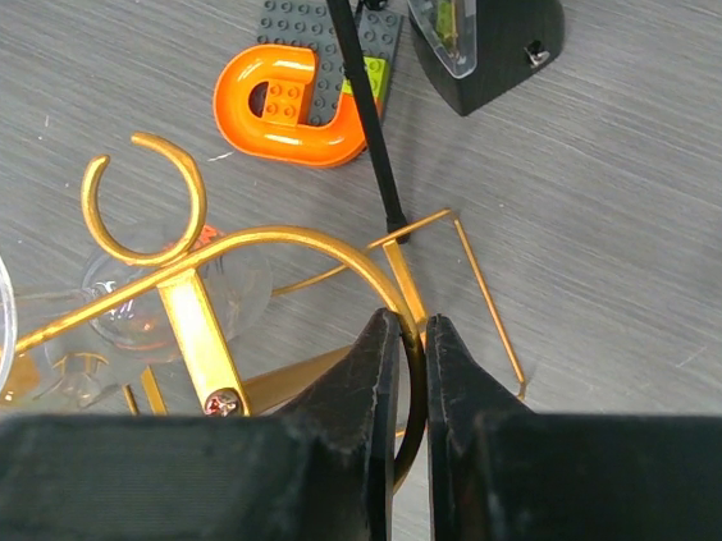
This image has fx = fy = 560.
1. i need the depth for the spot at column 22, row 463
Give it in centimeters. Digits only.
3.5
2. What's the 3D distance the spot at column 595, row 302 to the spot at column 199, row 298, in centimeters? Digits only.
36.3
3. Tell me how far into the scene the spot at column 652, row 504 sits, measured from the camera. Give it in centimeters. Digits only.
2.9
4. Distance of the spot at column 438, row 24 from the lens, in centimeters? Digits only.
38.0
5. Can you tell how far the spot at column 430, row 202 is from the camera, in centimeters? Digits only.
46.6
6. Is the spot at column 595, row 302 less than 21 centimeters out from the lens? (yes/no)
no
